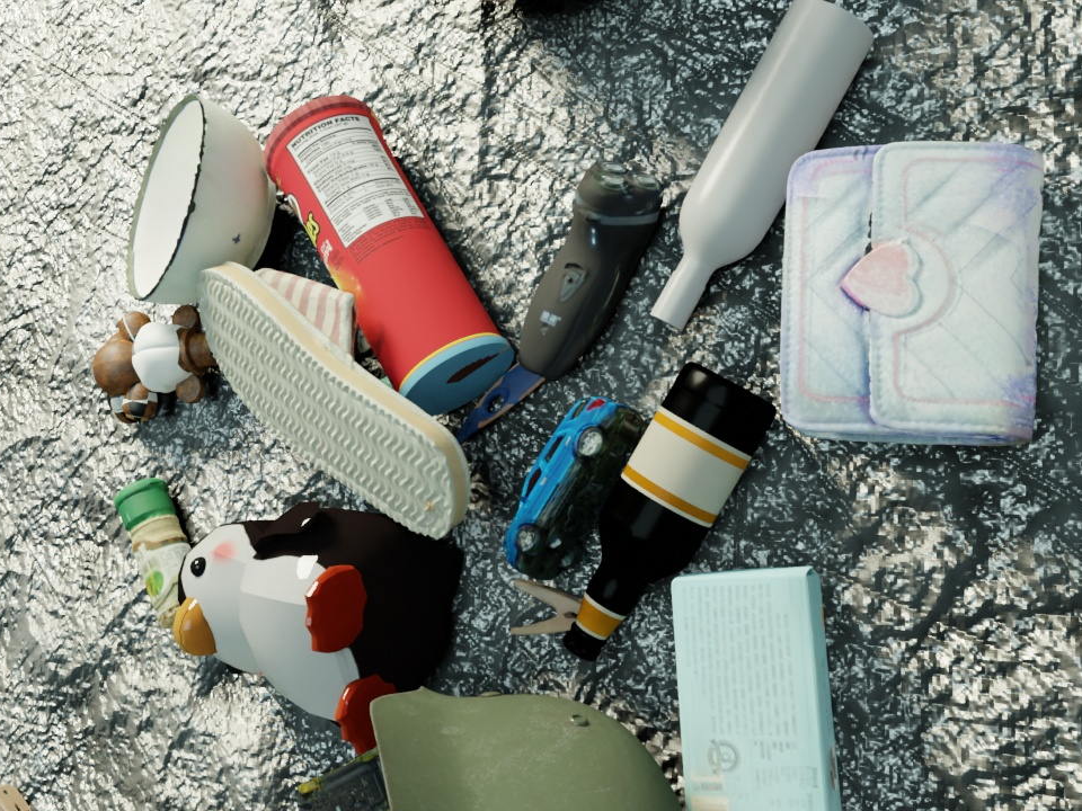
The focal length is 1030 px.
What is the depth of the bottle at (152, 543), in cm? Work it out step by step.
Edges: (122, 488), (171, 626)
Real size across the view ~ 11.0 cm
Size in pixels = sqrt((171 - 122)**2 + (626 - 488)**2) = 146 px
Depth = focal length * real size / size in pixels = 1030 * 11.0 / 146 = 77.6 cm
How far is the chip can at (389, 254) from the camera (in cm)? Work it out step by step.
Edges: (300, 106), (474, 400)
Real size across the view ~ 22.9 cm
Size in pixels = sqrt((474 - 300)**2 + (400 - 106)**2) = 342 px
Depth = focal length * real size / size in pixels = 1030 * 22.9 / 342 = 69.0 cm
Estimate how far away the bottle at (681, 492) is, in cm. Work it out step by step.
Edges: (734, 384), (573, 654)
Real size across the view ~ 18.2 cm
Size in pixels = sqrt((734 - 573)**2 + (654 - 384)**2) = 314 px
Depth = focal length * real size / size in pixels = 1030 * 18.2 / 314 = 59.7 cm
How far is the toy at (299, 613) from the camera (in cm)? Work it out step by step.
Edges: (208, 533), (438, 666)
Real size across the view ~ 17.5 cm
Size in pixels = sqrt((438 - 208)**2 + (666 - 533)**2) = 266 px
Depth = focal length * real size / size in pixels = 1030 * 17.5 / 266 = 67.8 cm
